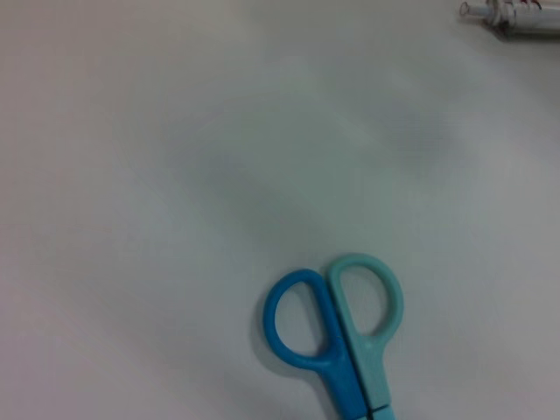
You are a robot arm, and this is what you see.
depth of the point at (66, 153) 19.0cm.
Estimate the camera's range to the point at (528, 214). 21.4cm.
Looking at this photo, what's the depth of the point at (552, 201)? 21.6cm.
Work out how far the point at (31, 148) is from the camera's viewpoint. 18.9cm.
